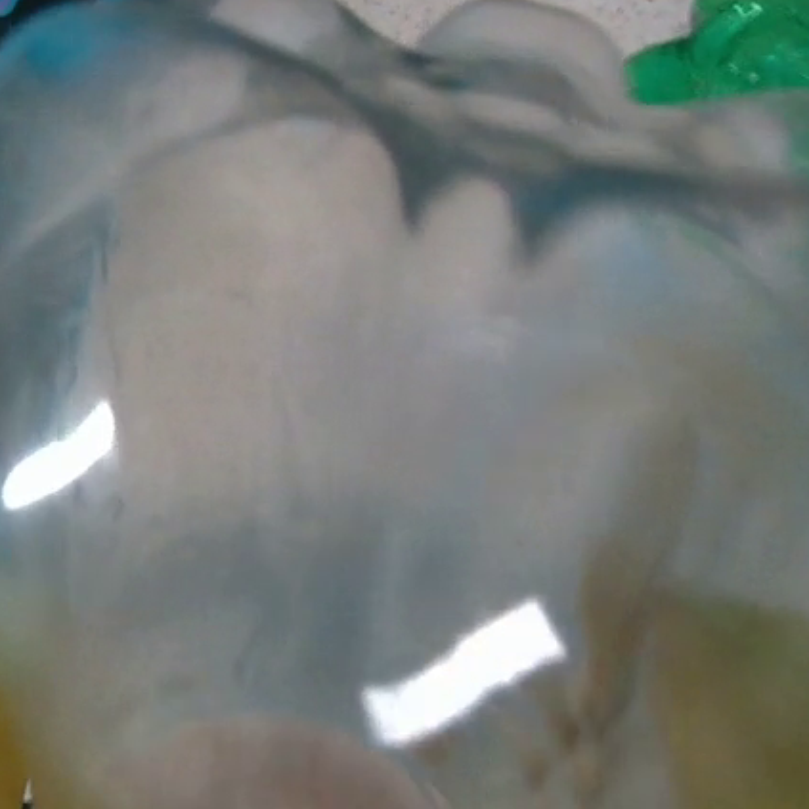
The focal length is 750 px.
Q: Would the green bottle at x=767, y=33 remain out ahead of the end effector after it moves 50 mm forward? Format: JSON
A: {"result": true}
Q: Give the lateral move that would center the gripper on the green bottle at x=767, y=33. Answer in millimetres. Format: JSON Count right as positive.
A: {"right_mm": 96}
